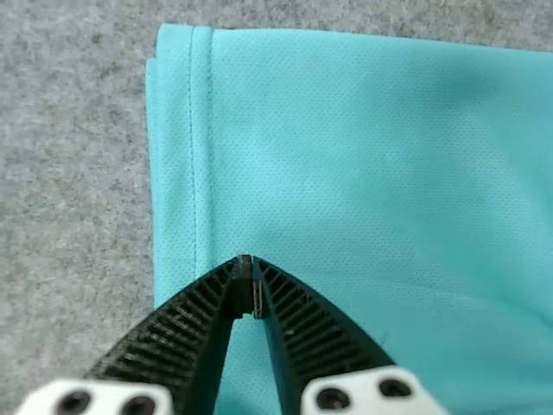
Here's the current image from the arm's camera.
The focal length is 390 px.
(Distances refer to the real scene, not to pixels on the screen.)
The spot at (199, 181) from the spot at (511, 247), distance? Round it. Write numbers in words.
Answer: twelve centimetres
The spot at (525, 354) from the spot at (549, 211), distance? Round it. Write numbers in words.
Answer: five centimetres
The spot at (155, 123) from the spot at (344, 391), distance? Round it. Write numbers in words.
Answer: twelve centimetres
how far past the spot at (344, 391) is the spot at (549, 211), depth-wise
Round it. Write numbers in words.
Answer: seven centimetres
